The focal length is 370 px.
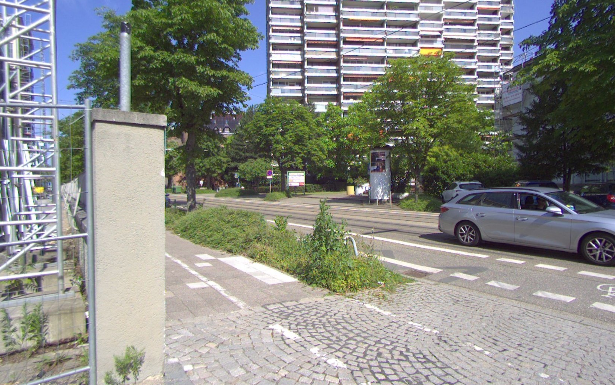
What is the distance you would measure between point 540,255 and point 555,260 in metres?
0.49

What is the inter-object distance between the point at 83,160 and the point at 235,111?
1187 cm

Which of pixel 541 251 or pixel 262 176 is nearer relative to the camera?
pixel 541 251

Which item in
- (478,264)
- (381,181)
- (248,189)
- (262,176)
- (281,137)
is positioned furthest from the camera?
(262,176)

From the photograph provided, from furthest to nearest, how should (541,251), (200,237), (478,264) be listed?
(200,237) > (541,251) > (478,264)

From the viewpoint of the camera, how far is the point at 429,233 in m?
10.3

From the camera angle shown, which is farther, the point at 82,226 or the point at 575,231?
the point at 575,231

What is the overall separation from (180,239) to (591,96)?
53.6ft

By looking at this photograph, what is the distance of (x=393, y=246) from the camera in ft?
30.5

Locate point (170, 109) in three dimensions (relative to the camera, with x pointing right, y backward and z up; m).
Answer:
(-5.02, -13.17, 2.91)

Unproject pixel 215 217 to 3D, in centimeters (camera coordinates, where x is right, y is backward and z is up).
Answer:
(-264, -1029, -69)

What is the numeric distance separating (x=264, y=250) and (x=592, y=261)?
6.37 meters

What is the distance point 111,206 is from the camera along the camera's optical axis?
8.32 ft

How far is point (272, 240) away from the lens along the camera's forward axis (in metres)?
8.66

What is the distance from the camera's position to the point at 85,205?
99.0 inches

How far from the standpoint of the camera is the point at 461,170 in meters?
27.7

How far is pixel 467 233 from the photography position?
31.0ft

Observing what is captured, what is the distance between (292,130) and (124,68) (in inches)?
1386

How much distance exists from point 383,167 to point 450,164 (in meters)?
6.05

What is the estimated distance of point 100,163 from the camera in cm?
249

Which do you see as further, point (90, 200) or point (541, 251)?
point (541, 251)

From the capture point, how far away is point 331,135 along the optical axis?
52.5 metres

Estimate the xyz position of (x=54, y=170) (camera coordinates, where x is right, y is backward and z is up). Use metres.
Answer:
(-2.64, -3.69, 0.22)
